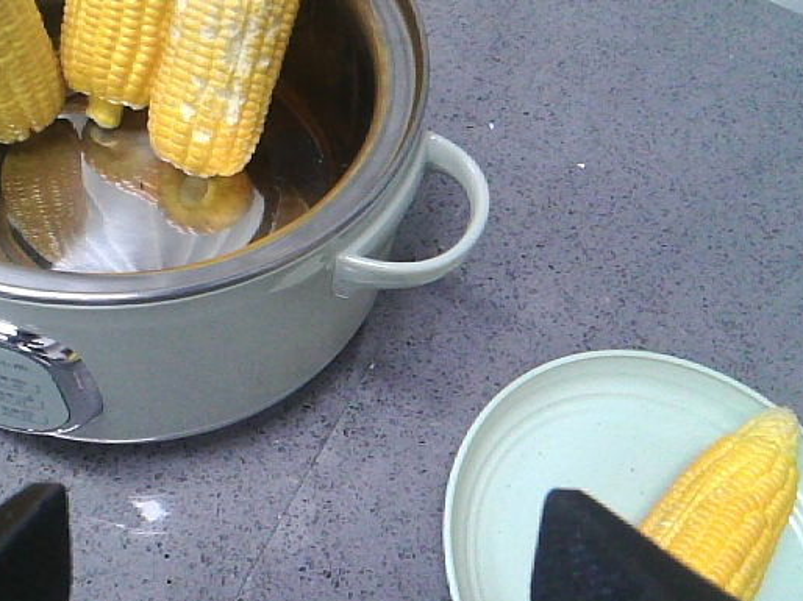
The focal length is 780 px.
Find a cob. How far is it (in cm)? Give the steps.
Location: (111, 38)
Endpoints: (61, 64), (157, 64)
Size in pixels = 157 − 61 = 96 px
Real size ≈ 4.0 cm
Distance = focal length × real size / size in pixels = 780 × 4.0 / 96 = 32.5 cm
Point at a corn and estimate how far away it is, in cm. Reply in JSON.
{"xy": [722, 515], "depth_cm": 31.9}
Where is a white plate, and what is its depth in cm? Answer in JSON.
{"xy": [608, 425], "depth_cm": 37.6}
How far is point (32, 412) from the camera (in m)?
0.28
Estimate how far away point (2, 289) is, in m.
0.24
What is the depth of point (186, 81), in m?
0.32
